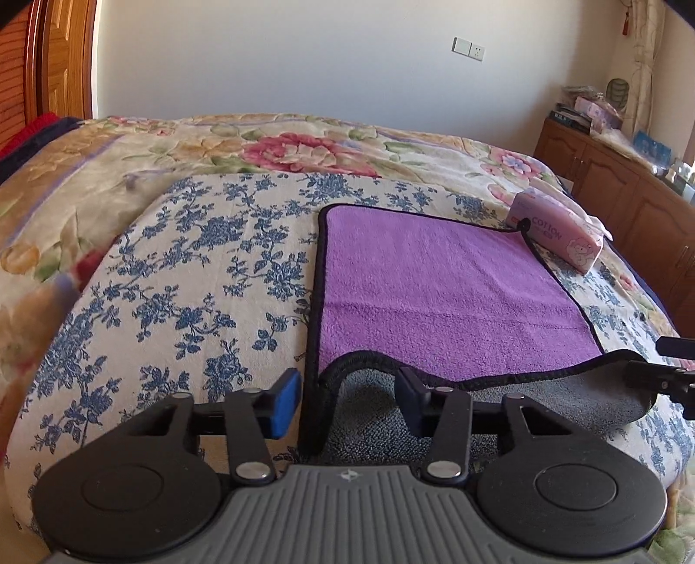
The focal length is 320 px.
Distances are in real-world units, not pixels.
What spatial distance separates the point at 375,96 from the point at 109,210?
1429 mm

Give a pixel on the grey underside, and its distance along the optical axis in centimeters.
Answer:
(374, 417), 14.3 centimeters

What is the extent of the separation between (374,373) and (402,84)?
5.314 ft

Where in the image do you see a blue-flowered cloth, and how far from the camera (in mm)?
[183,304], 220 mm

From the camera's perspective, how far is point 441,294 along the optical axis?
0.905 ft

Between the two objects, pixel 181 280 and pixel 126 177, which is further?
pixel 126 177

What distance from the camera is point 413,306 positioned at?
0.842 feet

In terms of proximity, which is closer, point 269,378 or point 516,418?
point 516,418

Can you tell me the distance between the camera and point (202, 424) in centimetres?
8.6

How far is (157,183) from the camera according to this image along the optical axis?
40.8 cm

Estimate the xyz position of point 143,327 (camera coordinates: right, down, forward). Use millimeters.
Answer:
(-149, 19, 197)

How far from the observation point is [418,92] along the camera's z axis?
1354mm

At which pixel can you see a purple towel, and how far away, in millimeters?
(439, 291), 278 millimeters

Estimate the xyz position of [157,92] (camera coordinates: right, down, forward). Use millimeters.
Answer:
(-988, -1062, 1170)

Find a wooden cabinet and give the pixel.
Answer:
(630, 195)

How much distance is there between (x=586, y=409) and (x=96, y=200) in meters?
0.613

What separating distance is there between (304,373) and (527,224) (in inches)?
15.74

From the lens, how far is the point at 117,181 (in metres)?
0.402

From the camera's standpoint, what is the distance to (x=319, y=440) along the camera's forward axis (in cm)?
13.2

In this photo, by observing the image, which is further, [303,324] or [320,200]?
[320,200]

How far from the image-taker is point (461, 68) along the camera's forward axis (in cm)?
125.7
